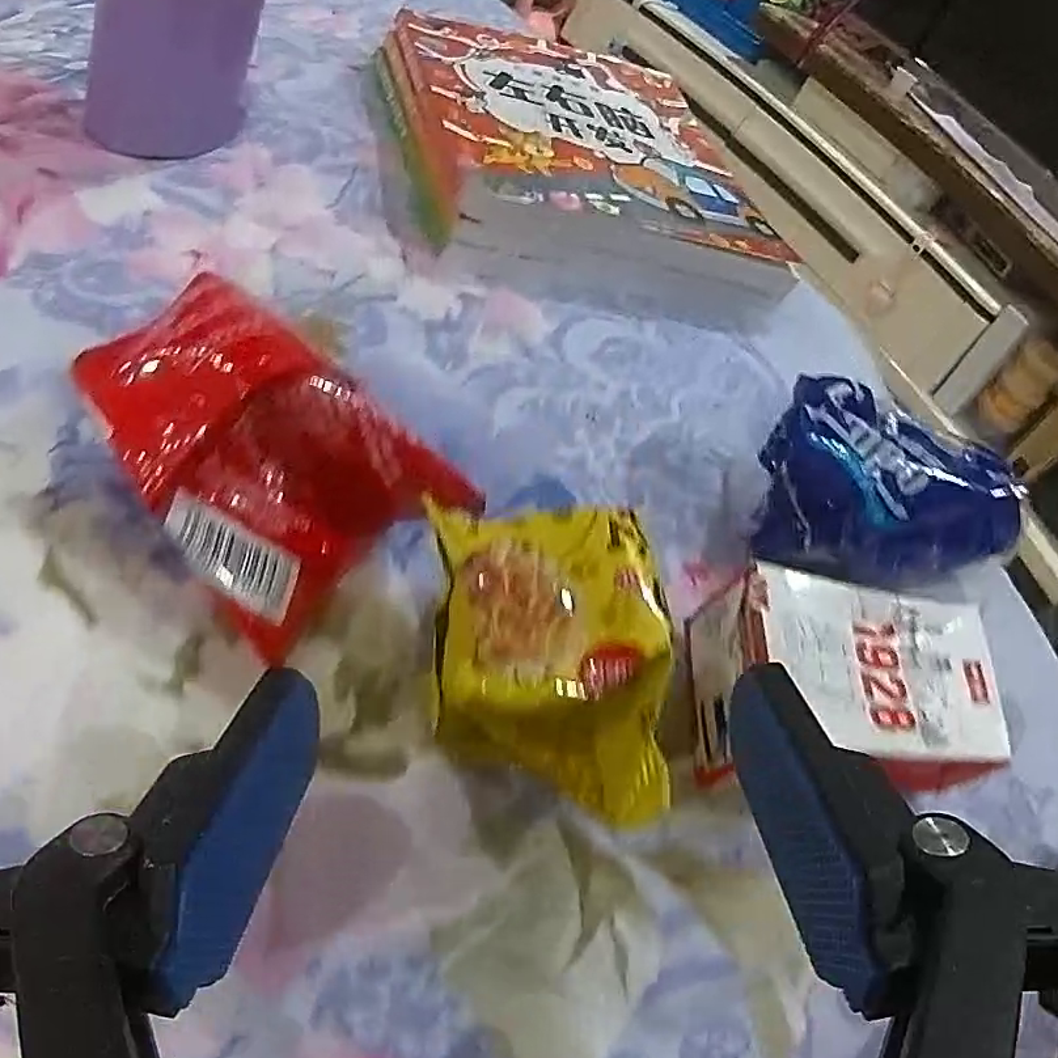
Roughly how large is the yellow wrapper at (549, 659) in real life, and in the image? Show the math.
Physical size ≈ 5.1 cm
Edges: (549, 512), (549, 781)
Size in pixels = 781 - 512 = 269 px
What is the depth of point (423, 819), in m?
0.15
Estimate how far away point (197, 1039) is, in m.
0.11
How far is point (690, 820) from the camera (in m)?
0.17
